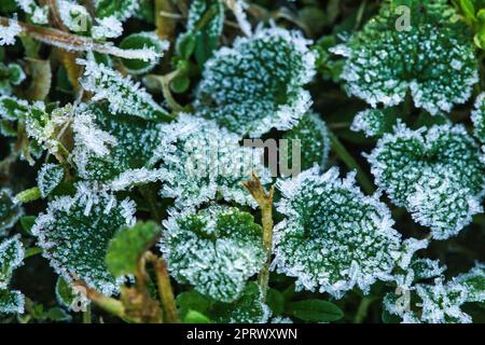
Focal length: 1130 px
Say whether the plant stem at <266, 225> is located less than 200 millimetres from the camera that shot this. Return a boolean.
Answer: False
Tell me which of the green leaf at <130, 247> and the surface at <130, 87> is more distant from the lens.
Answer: The surface at <130, 87>.
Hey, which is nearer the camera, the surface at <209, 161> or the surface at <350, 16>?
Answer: The surface at <209, 161>.
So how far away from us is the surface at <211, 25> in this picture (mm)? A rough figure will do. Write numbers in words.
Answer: Three hundred five millimetres.
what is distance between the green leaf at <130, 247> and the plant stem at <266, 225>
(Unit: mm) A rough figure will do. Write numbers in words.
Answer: Forty-four millimetres.
